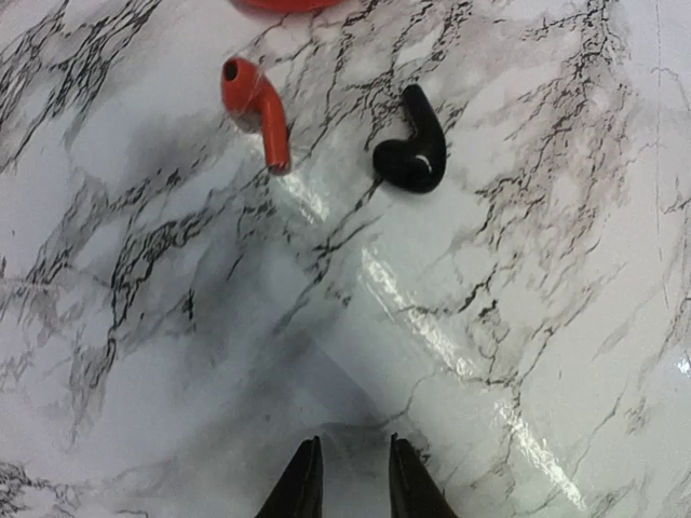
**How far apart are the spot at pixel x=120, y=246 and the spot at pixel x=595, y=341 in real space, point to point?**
155 mm

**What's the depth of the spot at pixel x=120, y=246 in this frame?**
93 mm

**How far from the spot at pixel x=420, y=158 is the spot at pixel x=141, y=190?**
78 mm

